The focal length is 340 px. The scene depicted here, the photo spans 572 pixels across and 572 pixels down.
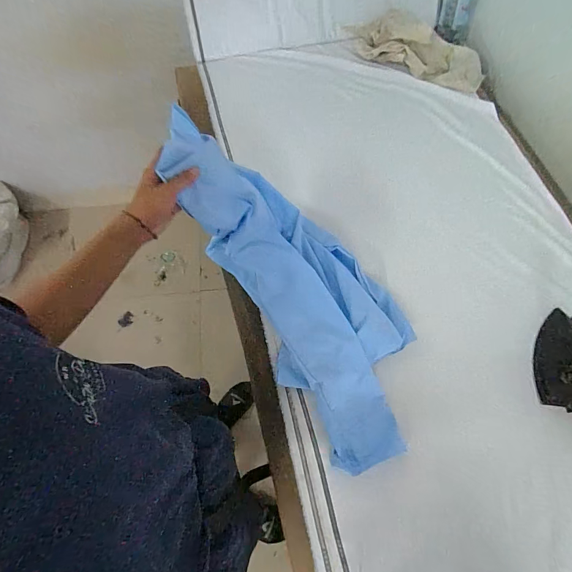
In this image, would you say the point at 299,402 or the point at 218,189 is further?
the point at 299,402

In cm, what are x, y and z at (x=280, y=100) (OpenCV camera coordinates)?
(-1.9, -60.1, 111.2)

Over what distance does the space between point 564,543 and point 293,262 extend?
2.185 feet

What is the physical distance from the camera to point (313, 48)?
1019 mm

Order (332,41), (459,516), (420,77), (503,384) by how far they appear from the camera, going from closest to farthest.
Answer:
(459,516) < (503,384) < (420,77) < (332,41)

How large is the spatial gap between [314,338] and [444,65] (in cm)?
86.8

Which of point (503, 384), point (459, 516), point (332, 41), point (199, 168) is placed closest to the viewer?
point (199, 168)

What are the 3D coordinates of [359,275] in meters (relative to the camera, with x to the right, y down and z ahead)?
(0.152, -0.022, 0.704)

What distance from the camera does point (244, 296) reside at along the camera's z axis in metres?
0.732

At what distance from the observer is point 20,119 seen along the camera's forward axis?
4.681 feet

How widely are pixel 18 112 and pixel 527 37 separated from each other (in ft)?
6.044

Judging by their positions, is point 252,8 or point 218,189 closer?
point 218,189

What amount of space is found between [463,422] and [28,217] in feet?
6.732

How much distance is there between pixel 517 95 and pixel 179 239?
1.400 m

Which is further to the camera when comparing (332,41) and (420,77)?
(332,41)

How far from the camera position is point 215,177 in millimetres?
536

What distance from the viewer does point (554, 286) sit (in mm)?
734

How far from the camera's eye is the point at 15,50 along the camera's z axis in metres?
1.293

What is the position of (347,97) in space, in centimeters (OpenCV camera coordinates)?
(18.4, -56.6, 102.6)

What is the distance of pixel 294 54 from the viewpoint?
3.325 ft

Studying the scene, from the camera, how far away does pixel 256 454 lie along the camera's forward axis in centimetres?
71.9

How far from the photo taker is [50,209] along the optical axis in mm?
1765

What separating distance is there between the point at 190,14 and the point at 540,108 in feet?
3.608
